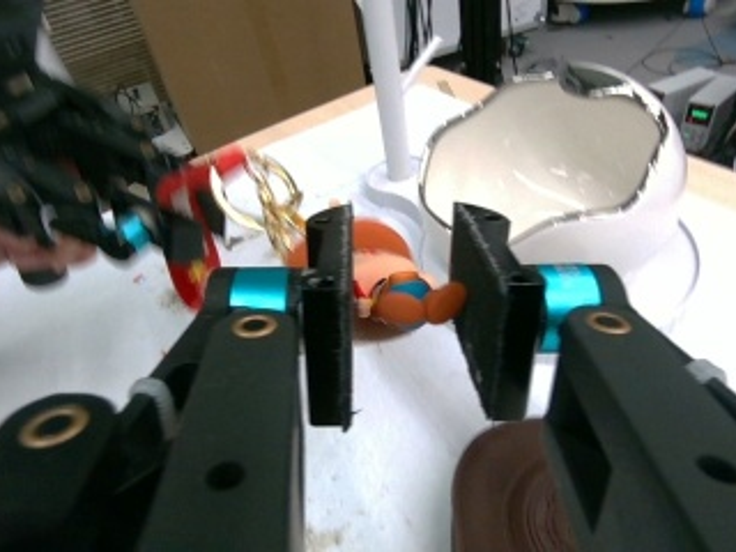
Point (474, 516) sits 18.8 centimeters from the camera.
From the lens, point (297, 33) is about 172.3 centimeters away.
Of point (684, 49) and point (201, 371), the one sitting further away is point (684, 49).
distance from point (684, 49) to point (242, 403) is roughly 255.5 centimeters
The distance between the lens and point (242, 403) is 5.8 centimeters.
A string stretched from point (474, 516) to point (297, 33) would measure 181.8 centimeters.
